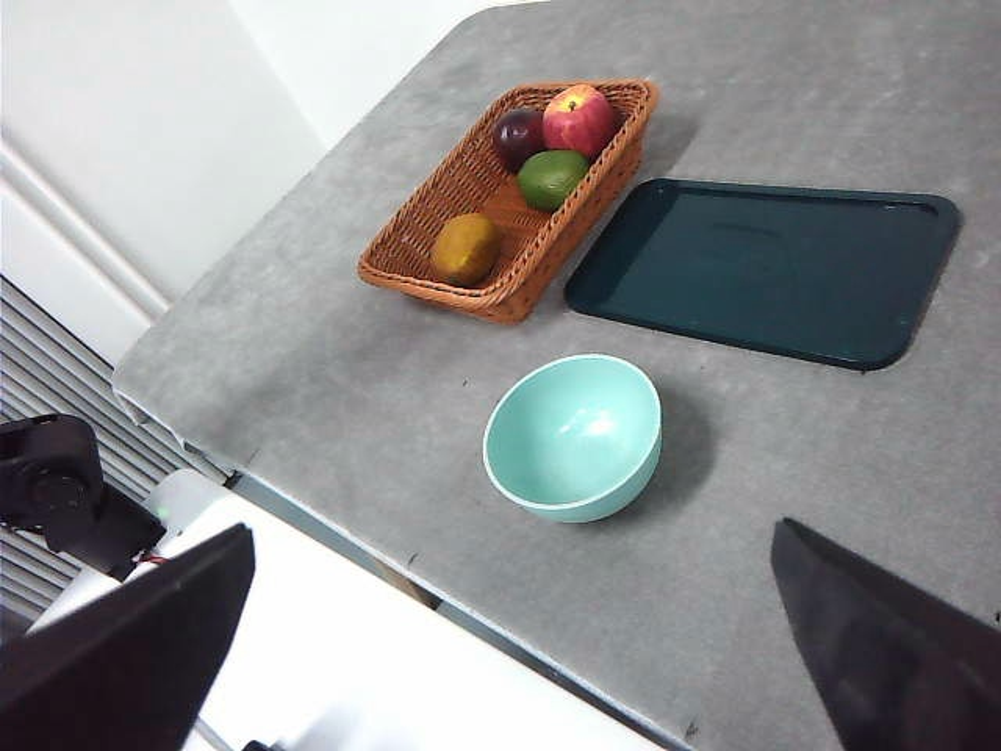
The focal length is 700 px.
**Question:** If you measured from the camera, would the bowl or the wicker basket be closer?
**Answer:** bowl

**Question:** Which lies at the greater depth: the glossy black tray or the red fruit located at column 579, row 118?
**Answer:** red fruit

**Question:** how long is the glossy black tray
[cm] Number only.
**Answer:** 27.2

